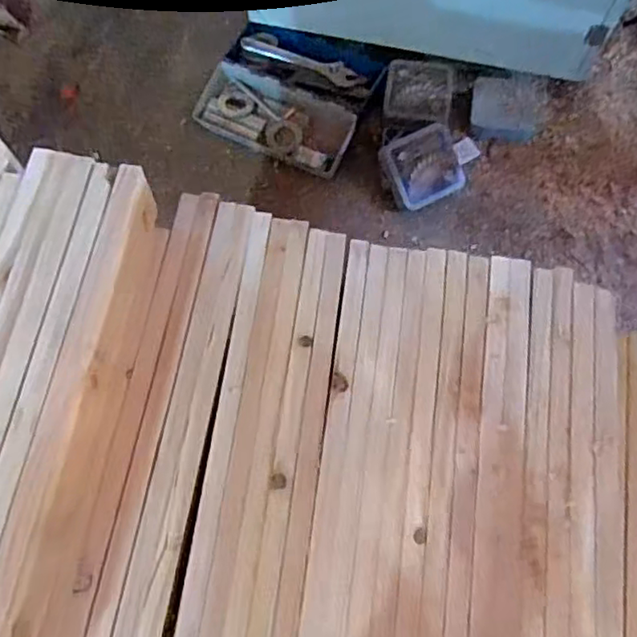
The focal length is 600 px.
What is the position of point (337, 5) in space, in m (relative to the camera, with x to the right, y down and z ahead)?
(0.045, -0.751, 1.434)

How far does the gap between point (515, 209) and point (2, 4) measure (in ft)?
4.590

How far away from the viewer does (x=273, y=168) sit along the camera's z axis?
1377mm

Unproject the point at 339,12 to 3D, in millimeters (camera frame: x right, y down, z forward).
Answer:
(51, -740, 1445)

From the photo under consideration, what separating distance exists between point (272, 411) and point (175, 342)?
0.365 ft

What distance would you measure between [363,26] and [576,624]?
1362 millimetres

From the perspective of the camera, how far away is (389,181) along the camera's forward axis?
1.340 m

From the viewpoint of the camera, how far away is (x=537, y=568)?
1.530 ft

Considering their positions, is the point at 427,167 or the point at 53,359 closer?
the point at 53,359

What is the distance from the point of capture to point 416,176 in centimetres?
131.3

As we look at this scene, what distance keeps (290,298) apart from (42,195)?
0.234 m

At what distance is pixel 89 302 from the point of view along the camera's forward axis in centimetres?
48.7

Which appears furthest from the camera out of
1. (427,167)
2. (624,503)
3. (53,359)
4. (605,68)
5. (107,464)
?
(605,68)

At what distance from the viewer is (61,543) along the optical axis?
1.570 feet

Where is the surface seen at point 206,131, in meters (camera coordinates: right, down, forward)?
(-0.271, -0.452, 1.449)

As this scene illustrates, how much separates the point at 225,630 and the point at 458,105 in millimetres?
1291

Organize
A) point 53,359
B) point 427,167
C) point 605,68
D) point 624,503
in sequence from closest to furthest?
point 53,359 < point 624,503 < point 427,167 < point 605,68

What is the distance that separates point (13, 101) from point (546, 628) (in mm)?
1670

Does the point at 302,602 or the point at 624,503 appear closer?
the point at 302,602

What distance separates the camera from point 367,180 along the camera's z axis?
53.89 inches

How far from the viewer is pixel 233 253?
581mm

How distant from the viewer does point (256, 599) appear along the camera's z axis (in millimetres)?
466

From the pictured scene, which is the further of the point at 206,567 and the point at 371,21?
the point at 371,21
